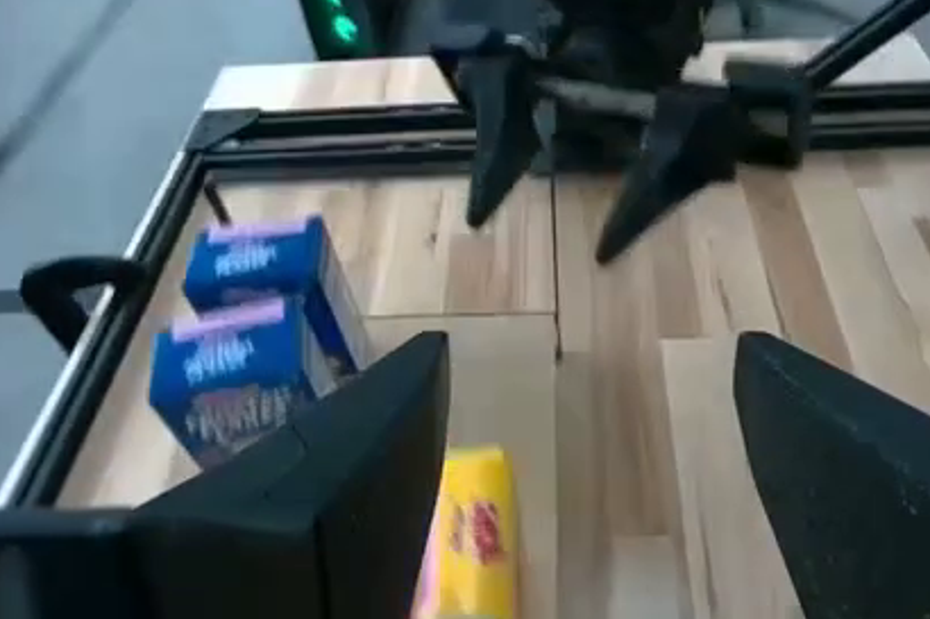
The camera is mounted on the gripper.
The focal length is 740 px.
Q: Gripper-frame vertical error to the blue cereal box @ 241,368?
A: down by 12.2 cm
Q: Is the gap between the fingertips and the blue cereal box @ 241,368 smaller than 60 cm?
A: yep
